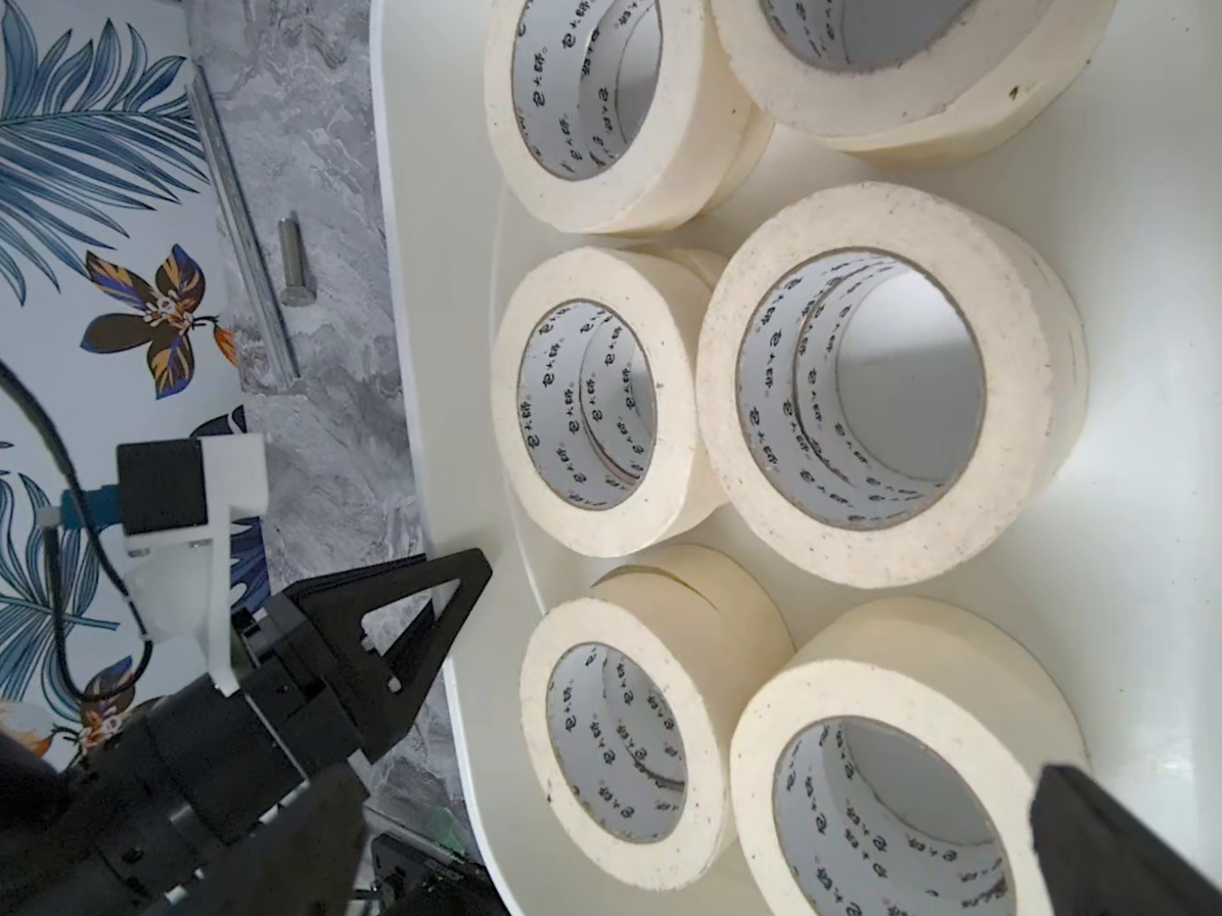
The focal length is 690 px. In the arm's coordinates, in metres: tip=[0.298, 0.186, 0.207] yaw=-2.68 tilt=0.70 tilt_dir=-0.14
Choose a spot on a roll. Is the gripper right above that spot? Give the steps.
Roll: at (647, 659)
Where the gripper would land: (962, 575)
Offset right in the image ≈ -0.123 m
Offset up in the image ≈ -0.057 m
Image right, in the arm's axes = (cos(yaw), sin(yaw)) = (cos(-2.68), sin(-2.68)) = (-0.895, -0.445)
Image up, in the arm's axes = (-sin(yaw), cos(yaw)) = (0.445, -0.895)
Move = offset right * image right + offset up * image up = -0.123 * (-0.895, -0.445) + (-0.057) * (0.445, -0.895) = (0.085, 0.106) m
Target = tip + move = (0.298, 0.186) + (0.085, 0.106) = (0.383, 0.292) m
Length of the move = sqrt(0.085^2 + 0.106^2) = 0.136 m
Lined up (within 0.02 m)? 0.136 >= 0.02, so no
